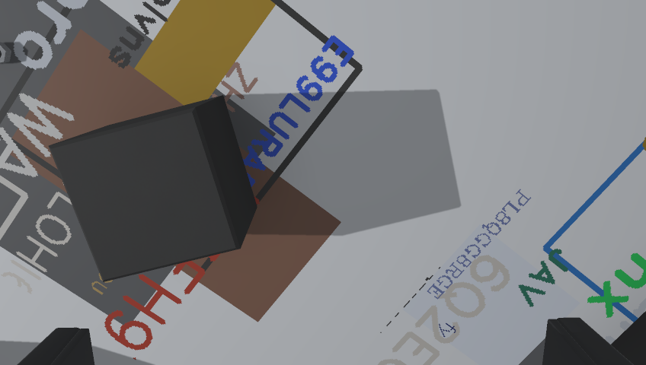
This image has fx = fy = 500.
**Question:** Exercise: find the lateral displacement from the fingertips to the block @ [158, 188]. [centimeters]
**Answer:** left by 6.6 cm

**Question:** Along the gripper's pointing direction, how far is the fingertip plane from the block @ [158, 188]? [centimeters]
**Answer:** 10.0 cm

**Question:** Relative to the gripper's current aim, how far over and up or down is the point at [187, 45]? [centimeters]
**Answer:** left by 6.6 cm, up by 7.0 cm

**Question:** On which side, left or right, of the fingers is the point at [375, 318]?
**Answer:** right

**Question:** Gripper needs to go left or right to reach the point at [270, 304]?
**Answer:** left

